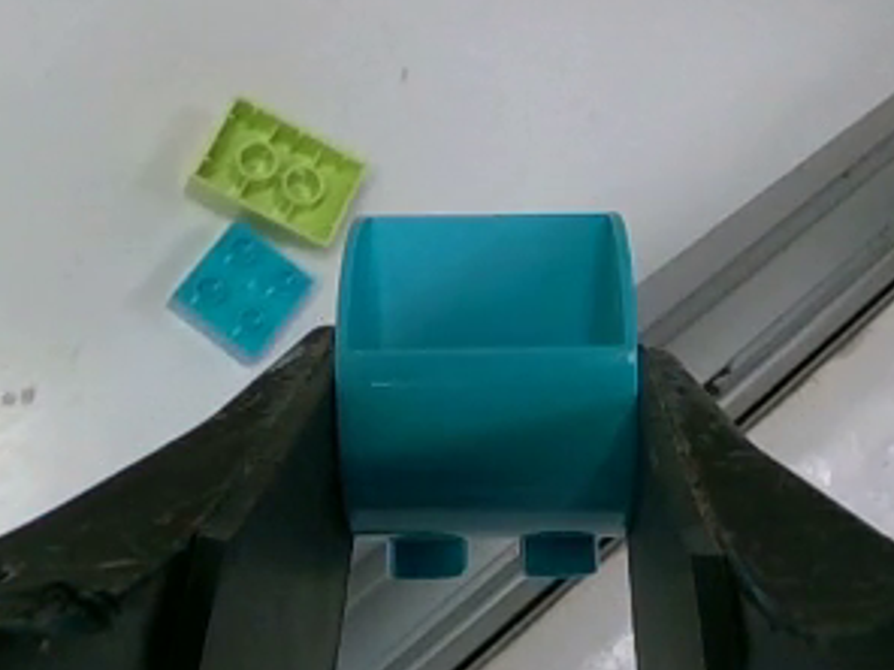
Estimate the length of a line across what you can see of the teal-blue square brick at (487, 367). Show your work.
Physical size ≈ 3.7 cm
Endpoints: (487, 215), (487, 535)
Size in pixels = 535 - 215 = 320 px
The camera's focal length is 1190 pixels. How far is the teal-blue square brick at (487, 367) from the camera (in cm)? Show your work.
Distance from the camera = focal length · physical size / size in pixels = 1190 · 3.7 / 320 = 13.8 cm
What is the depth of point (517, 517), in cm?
13.1
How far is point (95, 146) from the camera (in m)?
0.371
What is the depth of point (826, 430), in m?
0.443
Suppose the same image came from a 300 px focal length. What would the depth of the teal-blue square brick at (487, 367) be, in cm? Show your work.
Distance from the camera = focal length · physical size / size in pixels = 300 · 3.7 / 320 = 3.5 cm
